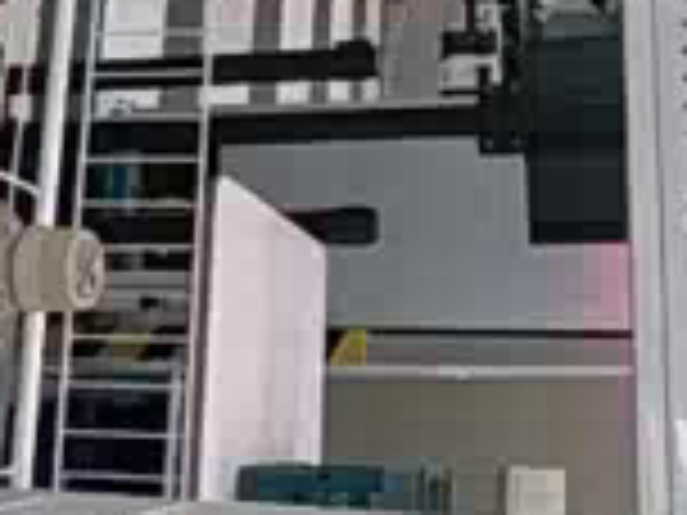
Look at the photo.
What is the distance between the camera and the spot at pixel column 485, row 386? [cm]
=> About 211.0 centimetres
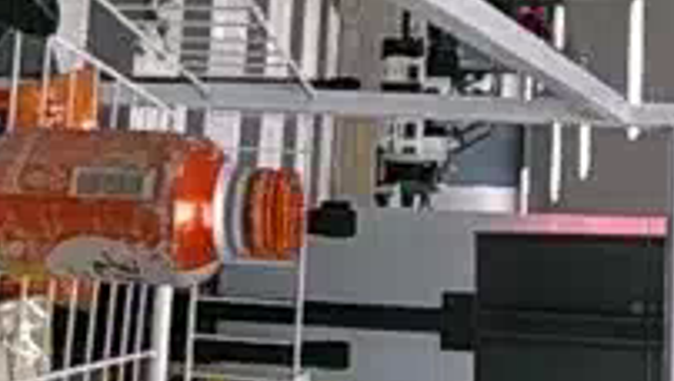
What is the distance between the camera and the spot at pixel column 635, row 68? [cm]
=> About 550.1 centimetres
